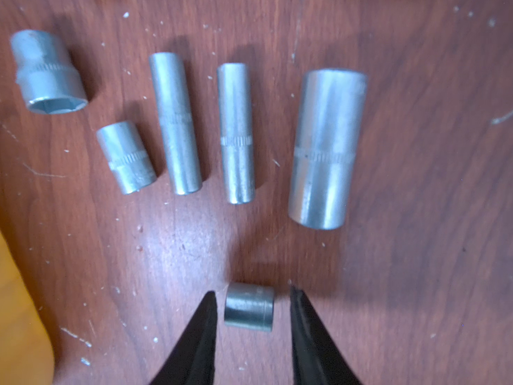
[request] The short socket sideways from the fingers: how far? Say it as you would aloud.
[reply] Left: four millimetres
